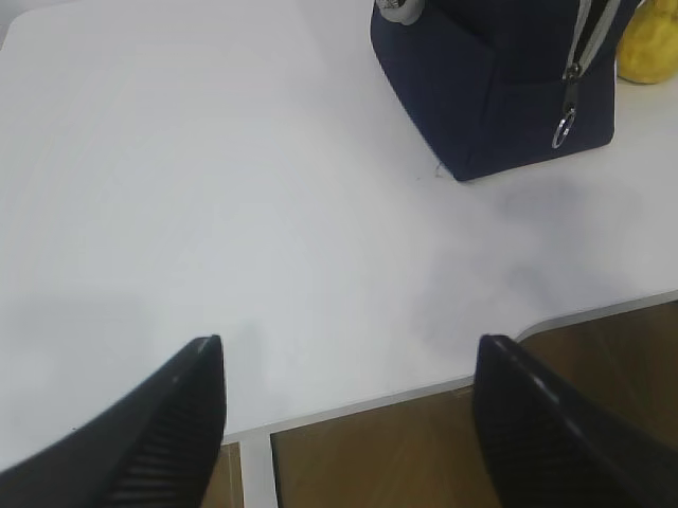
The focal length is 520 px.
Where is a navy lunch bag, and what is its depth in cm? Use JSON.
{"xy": [498, 86], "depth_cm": 34.8}
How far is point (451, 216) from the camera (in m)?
0.416
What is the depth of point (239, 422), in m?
0.336
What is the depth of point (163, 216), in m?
0.447
